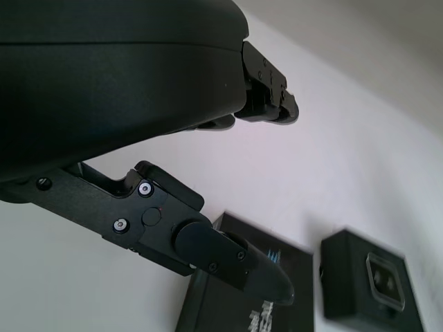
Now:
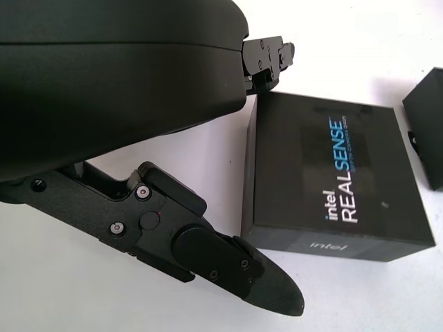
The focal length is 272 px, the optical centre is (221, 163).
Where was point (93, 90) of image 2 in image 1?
on the gripper
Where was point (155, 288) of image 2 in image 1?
out of view
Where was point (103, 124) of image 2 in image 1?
on the gripper
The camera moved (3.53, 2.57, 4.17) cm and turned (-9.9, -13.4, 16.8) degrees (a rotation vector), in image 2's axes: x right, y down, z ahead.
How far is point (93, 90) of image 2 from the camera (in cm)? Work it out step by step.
Match in image 1: it moves with the camera, so can't triangulate
Depth by eye ≈ 5.1 cm
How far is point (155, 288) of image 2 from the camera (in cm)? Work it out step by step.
Match in image 1: out of view, so can't triangulate
Depth by eye ≈ 15.4 cm
